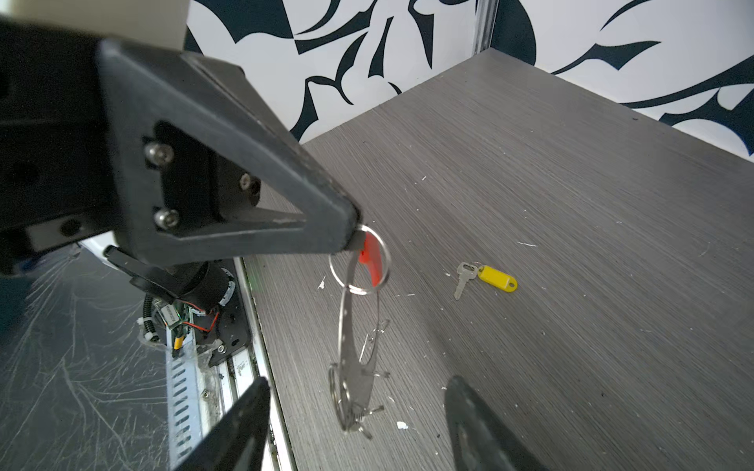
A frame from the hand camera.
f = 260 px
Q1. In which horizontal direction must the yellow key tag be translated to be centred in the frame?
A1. left

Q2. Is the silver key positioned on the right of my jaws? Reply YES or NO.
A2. YES

